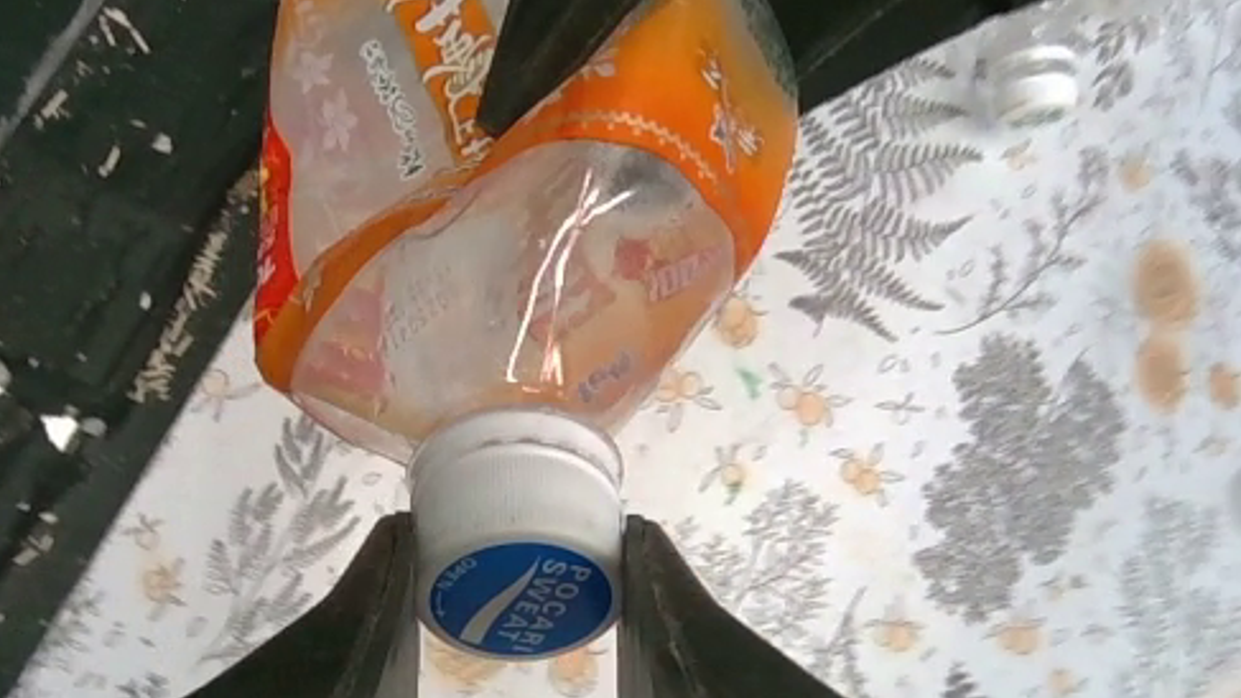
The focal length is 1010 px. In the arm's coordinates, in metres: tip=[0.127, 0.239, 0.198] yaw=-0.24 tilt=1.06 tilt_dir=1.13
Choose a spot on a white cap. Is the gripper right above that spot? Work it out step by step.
White cap: pixel (518, 490)
Spot straight below the gripper: (529, 542)
Gap right in the image ≈ -0.009 m
Gap up in the image ≈ 0.006 m
Image right, in the arm's axes = (cos(yaw), sin(yaw)) = (cos(-0.24), sin(-0.24)) = (0.971, -0.238)
Image up, in the arm's axes = (-sin(yaw), cos(yaw)) = (0.238, 0.971)
Move = gap right * image right + gap up * image up = -0.009 * (0.971, -0.238) + 0.006 * (0.238, 0.971) = (-0.007, 0.008) m
Target = tip + move = (0.127, 0.239) + (-0.007, 0.008) = (0.120, 0.247) m
Distance to move = sqrt((-0.007)^2 + 0.008^2) = 0.011 m
Lined up (within 0.02 m)? 0.011 < 0.02, so yes
